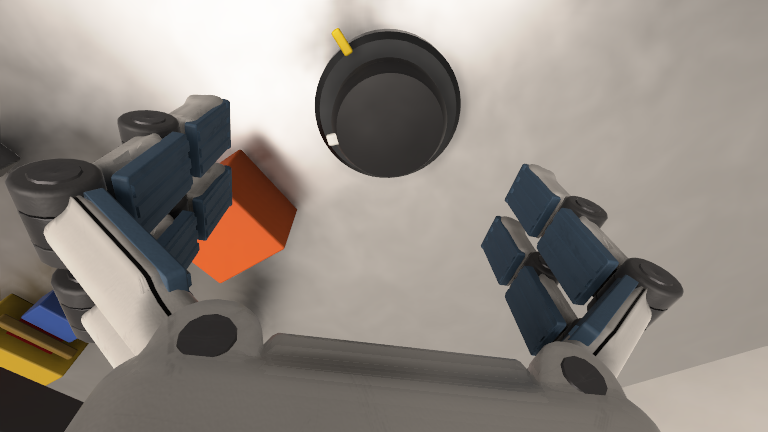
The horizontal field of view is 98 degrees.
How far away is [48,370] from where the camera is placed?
1.137ft

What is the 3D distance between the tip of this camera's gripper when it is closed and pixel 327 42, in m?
0.133

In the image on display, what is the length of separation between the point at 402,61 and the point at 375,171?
0.232ft

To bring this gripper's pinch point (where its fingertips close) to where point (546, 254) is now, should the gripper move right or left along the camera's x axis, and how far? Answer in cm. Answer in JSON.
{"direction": "right", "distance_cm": 6.2}

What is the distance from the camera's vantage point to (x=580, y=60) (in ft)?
0.778

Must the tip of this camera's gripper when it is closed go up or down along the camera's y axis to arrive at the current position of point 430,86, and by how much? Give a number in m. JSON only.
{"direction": "up", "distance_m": 0.064}

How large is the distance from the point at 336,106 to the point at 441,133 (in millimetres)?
69

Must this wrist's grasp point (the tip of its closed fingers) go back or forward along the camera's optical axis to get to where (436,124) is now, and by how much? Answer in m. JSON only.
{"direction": "forward", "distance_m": 0.064}

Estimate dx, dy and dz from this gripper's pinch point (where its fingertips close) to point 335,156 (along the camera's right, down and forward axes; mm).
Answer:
(-33, -31, 110)

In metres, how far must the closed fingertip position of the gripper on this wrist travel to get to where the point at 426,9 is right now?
0.141

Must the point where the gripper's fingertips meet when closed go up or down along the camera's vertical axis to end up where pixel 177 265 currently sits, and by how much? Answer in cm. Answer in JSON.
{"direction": "down", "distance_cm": 2.3}

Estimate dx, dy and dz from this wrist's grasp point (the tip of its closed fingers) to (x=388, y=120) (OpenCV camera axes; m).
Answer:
(0.007, -0.044, 0.057)

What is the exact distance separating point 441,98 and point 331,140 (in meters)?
0.075

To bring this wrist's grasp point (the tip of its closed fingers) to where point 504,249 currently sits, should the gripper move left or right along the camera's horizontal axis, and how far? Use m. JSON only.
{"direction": "right", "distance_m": 0.057}

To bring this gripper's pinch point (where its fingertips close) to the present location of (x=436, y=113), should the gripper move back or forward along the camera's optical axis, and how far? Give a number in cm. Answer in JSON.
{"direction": "forward", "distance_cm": 6.0}

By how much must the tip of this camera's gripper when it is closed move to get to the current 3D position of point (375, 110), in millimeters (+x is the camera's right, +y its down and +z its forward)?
(-1, -49, 55)

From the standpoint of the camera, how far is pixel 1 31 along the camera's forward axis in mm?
217

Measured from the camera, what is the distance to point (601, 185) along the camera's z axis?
0.973 ft

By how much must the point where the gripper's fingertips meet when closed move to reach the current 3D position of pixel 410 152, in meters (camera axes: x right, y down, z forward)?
(0.022, -0.027, 0.072)

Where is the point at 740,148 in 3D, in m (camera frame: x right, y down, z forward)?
(0.297, -0.056, 0.280)
